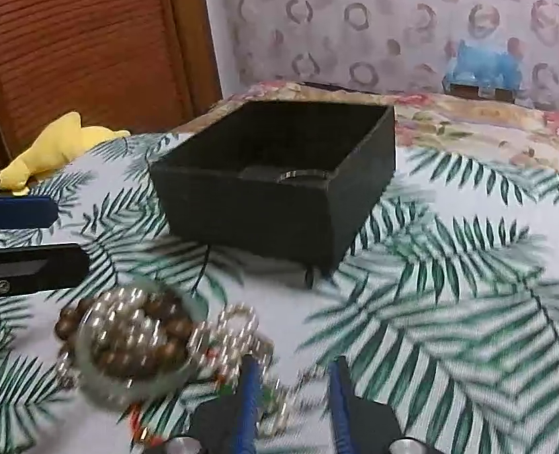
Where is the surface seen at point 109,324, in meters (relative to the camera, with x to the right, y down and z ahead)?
(-0.087, 0.047, 0.193)

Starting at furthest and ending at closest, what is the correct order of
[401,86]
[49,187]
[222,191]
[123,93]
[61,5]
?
[401,86]
[123,93]
[61,5]
[49,187]
[222,191]

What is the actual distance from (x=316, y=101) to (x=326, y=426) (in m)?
0.240

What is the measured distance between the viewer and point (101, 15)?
3.409 feet

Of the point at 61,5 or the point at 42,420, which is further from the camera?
the point at 61,5

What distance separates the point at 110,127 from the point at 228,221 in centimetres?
108.1

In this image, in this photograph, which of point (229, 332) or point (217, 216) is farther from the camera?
point (217, 216)

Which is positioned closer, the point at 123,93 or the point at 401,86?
the point at 123,93

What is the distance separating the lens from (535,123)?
1093 millimetres

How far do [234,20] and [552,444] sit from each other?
248.1 cm

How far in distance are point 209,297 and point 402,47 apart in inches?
79.59

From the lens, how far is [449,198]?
0.278 m

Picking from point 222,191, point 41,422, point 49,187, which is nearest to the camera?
point 41,422

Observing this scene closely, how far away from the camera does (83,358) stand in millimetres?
183

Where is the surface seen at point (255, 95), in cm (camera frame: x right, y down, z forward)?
(-8.9, -48.7, 147.2)

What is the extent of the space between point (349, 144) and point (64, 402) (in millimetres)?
262

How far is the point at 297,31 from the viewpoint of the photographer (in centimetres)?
208.3

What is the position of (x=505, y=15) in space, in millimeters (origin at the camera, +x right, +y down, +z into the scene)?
(1046, -1033, 1567)

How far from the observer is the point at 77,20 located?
971mm

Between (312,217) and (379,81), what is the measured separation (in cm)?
204.1

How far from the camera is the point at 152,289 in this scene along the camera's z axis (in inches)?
8.16

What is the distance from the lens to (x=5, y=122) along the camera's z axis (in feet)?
2.759

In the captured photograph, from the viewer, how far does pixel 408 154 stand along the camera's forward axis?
0.341m
